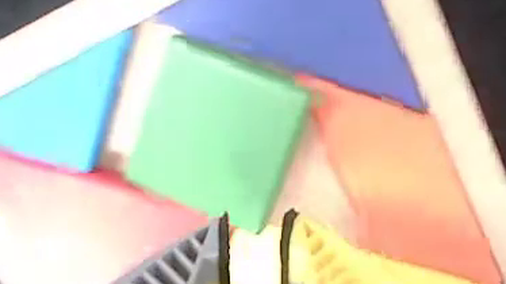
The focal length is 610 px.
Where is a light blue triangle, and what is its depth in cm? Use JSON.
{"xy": [45, 111], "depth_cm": 14.5}
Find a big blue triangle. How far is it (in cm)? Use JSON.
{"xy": [287, 16], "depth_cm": 14.1}
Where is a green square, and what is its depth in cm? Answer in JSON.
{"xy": [221, 131], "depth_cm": 14.1}
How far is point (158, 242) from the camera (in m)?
0.15
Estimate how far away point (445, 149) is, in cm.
15.1
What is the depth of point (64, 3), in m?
0.14
